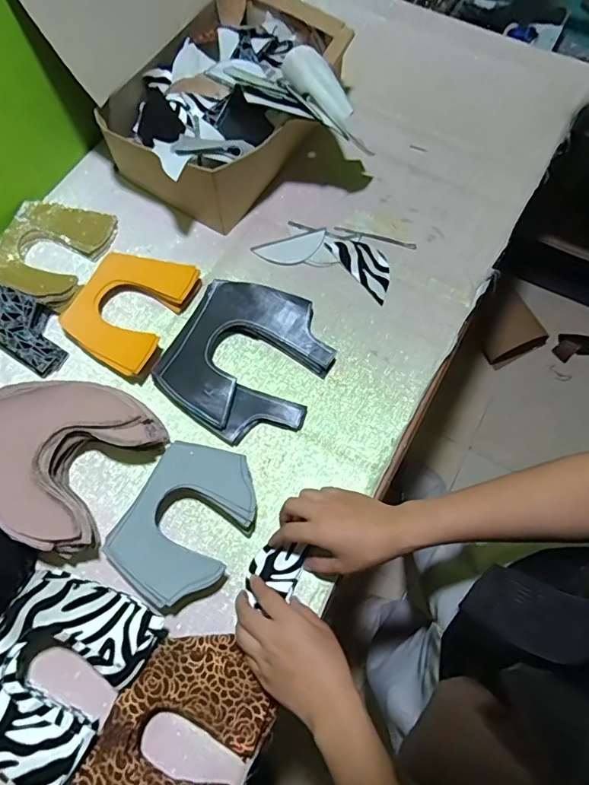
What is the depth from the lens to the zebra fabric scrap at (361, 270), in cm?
65.6
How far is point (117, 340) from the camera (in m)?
0.602
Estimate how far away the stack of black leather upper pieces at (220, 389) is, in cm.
58.3
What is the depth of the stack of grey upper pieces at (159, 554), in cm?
51.4
